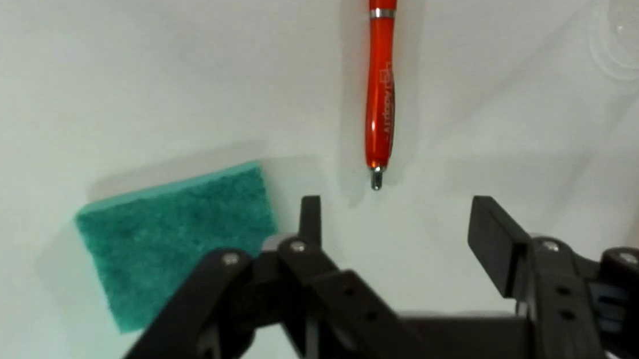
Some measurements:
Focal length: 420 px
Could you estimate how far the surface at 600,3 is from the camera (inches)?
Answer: Somewhere near 9.0 in.
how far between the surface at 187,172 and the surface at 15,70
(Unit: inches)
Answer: My estimate is 3.3 in.
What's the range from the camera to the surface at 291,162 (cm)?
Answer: The depth is 21.4 cm.
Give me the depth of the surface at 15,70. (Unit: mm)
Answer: That's 181 mm.
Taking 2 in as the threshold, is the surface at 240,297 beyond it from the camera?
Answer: Yes.
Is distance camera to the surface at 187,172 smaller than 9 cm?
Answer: No.
